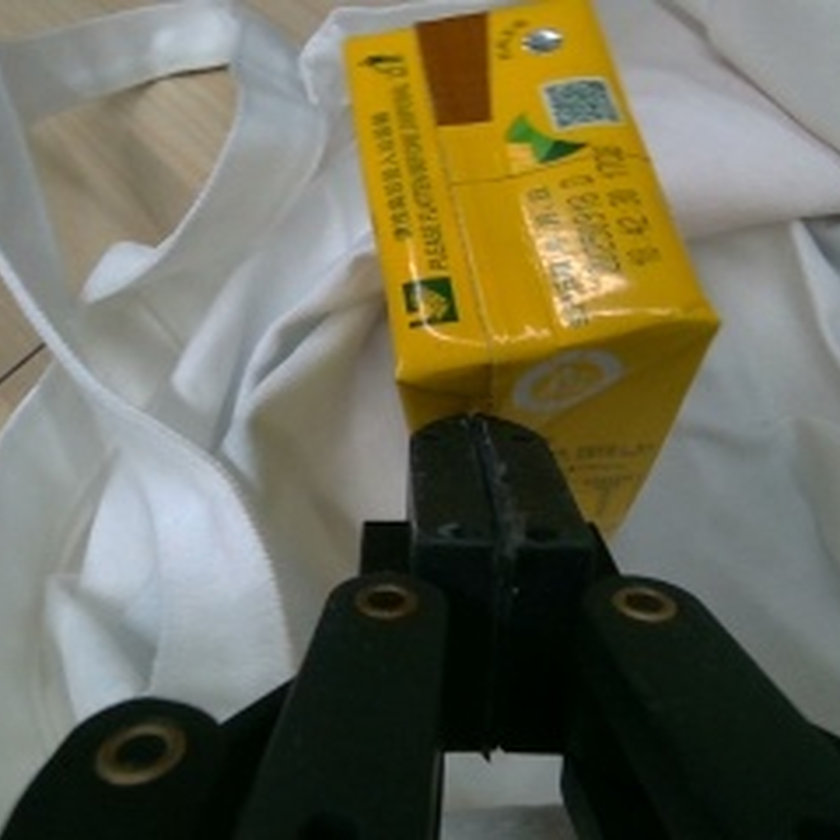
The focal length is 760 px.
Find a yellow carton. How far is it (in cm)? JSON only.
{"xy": [530, 229], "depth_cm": 10.8}
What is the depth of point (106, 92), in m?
0.271
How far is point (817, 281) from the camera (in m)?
0.185
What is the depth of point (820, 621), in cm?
16.9
